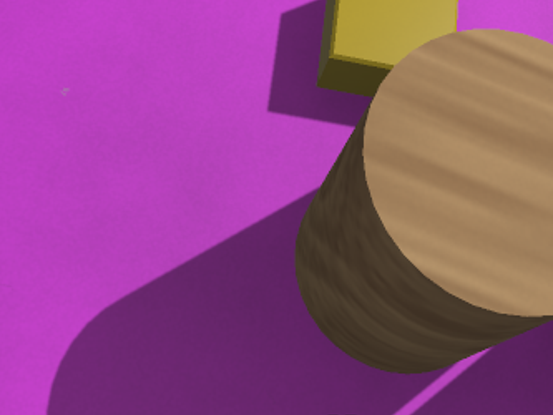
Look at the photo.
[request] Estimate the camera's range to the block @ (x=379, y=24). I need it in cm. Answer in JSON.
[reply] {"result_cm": 17.0}
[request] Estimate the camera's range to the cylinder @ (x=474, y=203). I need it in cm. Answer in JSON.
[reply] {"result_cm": 11.7}
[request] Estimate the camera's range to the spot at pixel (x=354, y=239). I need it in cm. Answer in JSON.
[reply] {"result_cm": 12.6}
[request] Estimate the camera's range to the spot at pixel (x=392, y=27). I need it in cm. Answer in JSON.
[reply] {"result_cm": 17.1}
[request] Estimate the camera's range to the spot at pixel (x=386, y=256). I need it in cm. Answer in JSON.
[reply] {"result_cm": 11.8}
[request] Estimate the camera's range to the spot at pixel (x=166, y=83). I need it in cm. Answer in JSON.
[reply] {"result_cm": 17.5}
